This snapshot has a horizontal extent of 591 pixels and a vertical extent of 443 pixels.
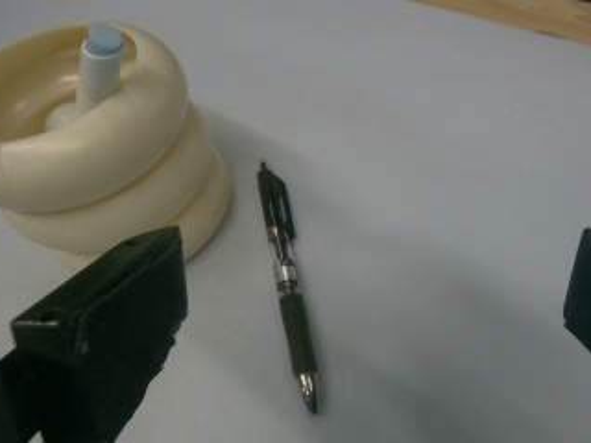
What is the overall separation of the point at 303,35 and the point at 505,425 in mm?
311

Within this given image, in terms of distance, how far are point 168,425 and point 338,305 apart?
0.09 metres

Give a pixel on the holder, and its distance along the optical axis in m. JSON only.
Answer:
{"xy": [82, 157], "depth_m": 0.154}

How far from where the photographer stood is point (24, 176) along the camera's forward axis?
15.3 centimetres

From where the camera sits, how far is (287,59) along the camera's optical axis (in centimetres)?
32.1

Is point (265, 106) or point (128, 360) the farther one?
point (265, 106)

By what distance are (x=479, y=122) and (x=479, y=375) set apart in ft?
0.53

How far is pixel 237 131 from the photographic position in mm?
283

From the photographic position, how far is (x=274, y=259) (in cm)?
21.5

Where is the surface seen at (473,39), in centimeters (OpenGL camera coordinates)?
(13.9, 14.2, -29.9)

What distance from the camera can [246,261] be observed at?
0.22m

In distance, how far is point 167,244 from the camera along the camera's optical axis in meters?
0.08

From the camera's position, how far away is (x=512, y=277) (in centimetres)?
19.0

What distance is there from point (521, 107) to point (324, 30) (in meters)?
0.17

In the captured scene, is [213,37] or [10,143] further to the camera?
[213,37]

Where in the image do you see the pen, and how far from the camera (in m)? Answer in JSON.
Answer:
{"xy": [285, 277], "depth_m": 0.202}

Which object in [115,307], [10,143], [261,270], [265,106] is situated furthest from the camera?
[265,106]

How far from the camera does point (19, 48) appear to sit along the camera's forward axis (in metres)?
0.20

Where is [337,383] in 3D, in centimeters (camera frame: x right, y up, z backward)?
(1.9, -7.2, -17.9)
